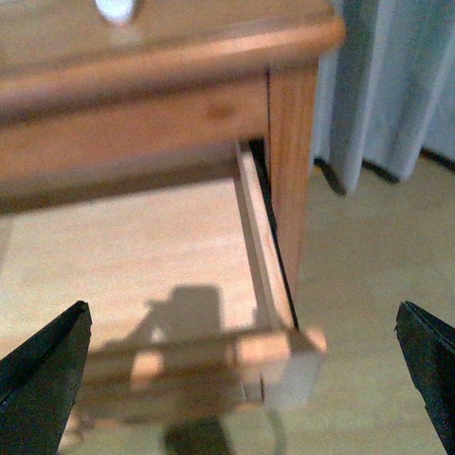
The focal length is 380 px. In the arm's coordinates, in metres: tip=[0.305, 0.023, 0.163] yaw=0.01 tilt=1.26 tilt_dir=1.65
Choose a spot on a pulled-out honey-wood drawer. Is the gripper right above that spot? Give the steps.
Pulled-out honey-wood drawer: pixel (97, 265)
Going straight down, the gripper lands: below the picture
Error right in the picture ≈ -0.173 m
Error up in the picture ≈ 0.193 m
Picture right, in the arm's axes = (cos(yaw), sin(yaw)) = (cos(0.01), sin(0.01)) = (1.000, 0.010)
Picture up, in the arm's axes = (-sin(yaw), cos(yaw)) = (-0.010, 1.000)
Move = error right × picture right + error up × picture up = -0.173 × (1.000, 0.010) + 0.193 × (-0.010, 1.000) = (-0.175, 0.191) m
New position = tip + move = (0.305, 0.023) + (-0.175, 0.191) = (0.130, 0.214) m
Distance to move = √((-0.175)² + 0.191²) = 0.259 m
Lined up (within 0.02 m)? 0.259 ≥ 0.02, so no
